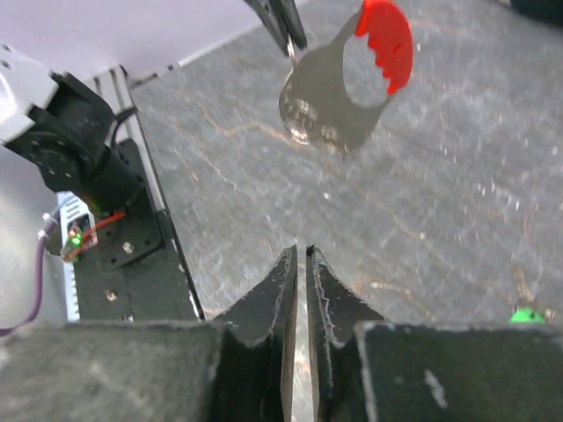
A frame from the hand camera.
### What is the range offset of the surface at (210,105) behind the surface at (172,207)?
8.9 centimetres

### Along the viewing direction, how far away is the surface at (499,144)?
37.1 centimetres

### I want to know how far the surface at (438,124) is from the camera.
40.6 centimetres

### Tell me how much more distant the surface at (62,197) is than the surface at (108,253).
8.8 centimetres

### Guess how far the surface at (500,315) is from the lens.
28.5 centimetres

